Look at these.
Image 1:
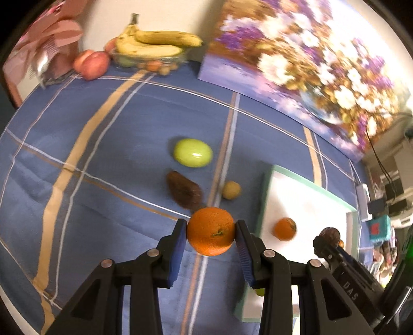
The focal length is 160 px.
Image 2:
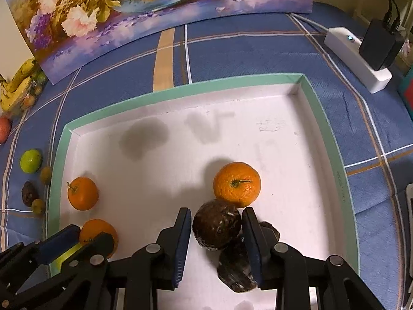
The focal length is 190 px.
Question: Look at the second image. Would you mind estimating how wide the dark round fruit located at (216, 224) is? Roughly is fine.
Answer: 33mm.

